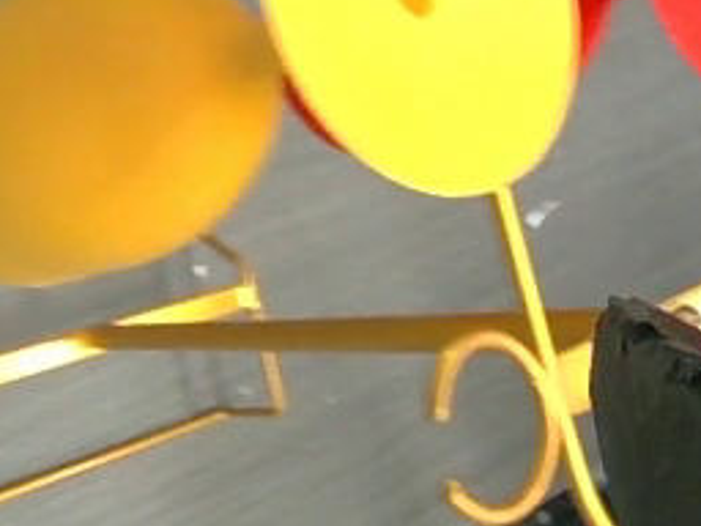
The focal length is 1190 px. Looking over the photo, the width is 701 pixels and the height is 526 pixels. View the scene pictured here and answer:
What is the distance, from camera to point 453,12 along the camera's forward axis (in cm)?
21.5

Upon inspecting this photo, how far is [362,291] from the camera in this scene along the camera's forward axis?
2.050 feet

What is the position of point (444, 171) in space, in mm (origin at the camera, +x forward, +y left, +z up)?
(205, -16, 16)

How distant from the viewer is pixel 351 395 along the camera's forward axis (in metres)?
0.615

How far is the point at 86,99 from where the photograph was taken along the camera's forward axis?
0.263 m

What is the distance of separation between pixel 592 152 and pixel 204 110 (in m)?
0.519

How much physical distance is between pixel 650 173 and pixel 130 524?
416 mm

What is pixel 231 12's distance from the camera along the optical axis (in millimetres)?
263

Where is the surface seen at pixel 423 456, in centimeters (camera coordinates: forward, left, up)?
(64.2, -3.7, -10.1)

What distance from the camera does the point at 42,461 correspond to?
1.675 ft

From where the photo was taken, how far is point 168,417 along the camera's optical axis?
21.67 inches

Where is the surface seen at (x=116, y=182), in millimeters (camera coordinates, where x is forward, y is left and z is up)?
(265, 53, 18)

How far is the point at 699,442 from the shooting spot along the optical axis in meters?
0.115

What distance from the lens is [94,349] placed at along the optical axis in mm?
481

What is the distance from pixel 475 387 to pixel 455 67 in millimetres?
471
